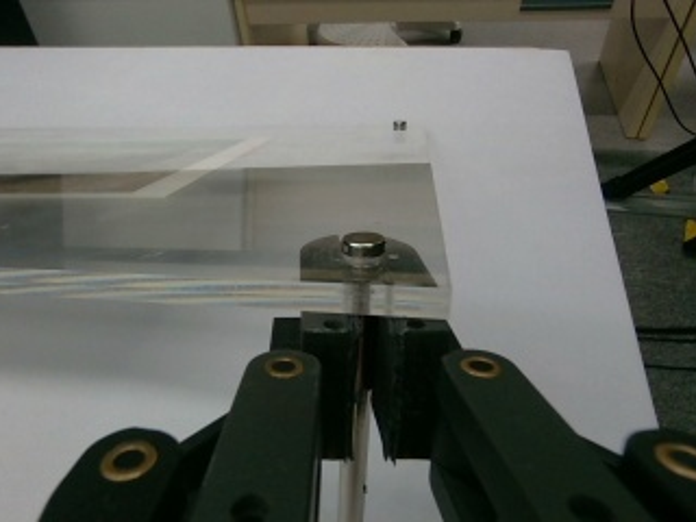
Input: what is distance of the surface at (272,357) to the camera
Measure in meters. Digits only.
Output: 0.074
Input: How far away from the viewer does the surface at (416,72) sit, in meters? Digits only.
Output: 0.362
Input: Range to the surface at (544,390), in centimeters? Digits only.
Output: 16.7
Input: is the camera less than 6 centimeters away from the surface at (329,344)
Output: no
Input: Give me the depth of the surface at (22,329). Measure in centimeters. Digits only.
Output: 19.4
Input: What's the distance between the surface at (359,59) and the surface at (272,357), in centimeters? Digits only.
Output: 36.4
